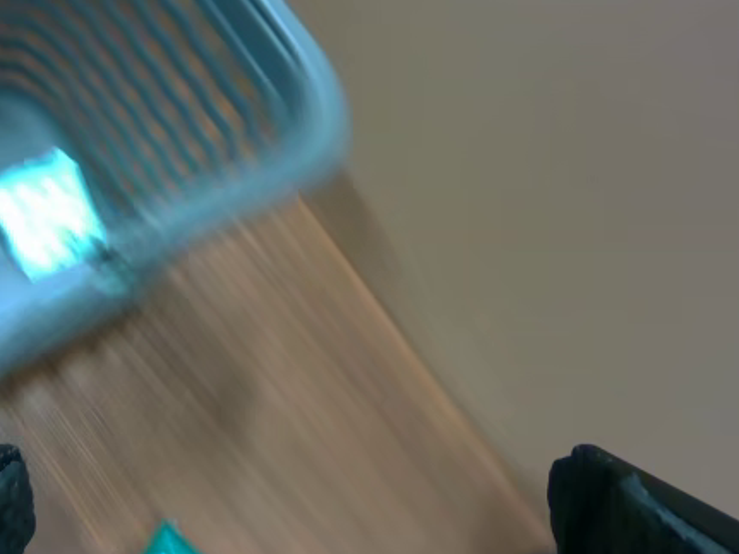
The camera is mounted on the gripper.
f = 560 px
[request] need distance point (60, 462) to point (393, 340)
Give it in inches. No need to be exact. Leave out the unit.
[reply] 14
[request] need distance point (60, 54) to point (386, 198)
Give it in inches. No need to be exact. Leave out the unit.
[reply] 13
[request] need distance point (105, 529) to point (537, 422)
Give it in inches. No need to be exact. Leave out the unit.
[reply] 17
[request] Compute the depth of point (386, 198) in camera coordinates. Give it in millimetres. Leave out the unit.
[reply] 581
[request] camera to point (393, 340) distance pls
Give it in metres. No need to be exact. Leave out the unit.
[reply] 0.65
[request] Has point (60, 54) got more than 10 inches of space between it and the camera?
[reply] Yes
